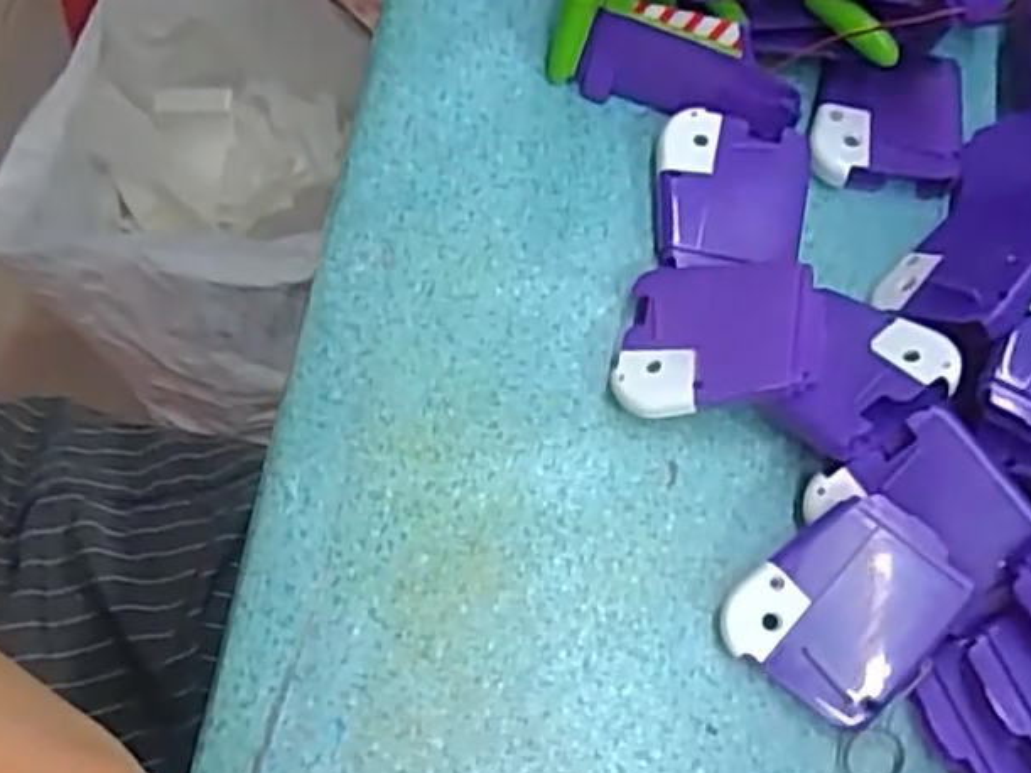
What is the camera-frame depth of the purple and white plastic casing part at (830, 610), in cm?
30.2
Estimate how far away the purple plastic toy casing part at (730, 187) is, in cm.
34.9
